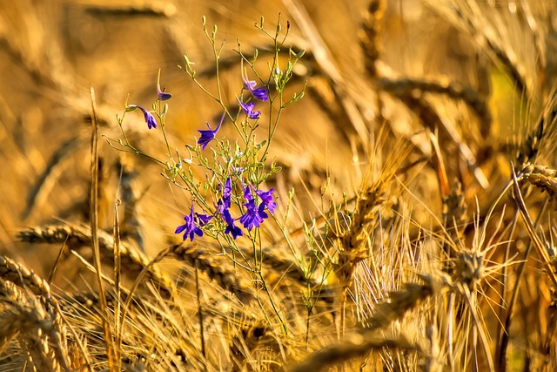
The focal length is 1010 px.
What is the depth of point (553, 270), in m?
0.559
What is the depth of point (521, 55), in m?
0.818
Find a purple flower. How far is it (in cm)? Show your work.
Position in the image: (192, 225)
Edge pixels: (174, 233), (205, 214)
Size in pixels = √((205 - 174)² + (233 - 214)²) = 36 px
Real size ≈ 2.0 cm
Distance from the camera = focal length × real size / size in pixels = 1010 × 2.0 / 36 = 56.1 cm
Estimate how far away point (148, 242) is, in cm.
75.9
